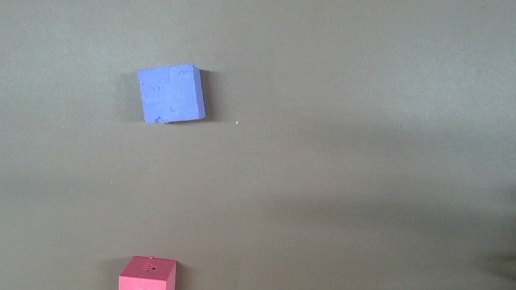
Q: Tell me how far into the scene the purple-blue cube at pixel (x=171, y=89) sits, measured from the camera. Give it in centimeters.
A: 41.0
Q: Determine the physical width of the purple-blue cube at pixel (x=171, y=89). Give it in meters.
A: 0.065
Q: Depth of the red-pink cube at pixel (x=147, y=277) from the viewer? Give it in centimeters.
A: 46.7
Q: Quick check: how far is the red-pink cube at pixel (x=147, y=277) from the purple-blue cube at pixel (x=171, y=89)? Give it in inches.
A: 9.1
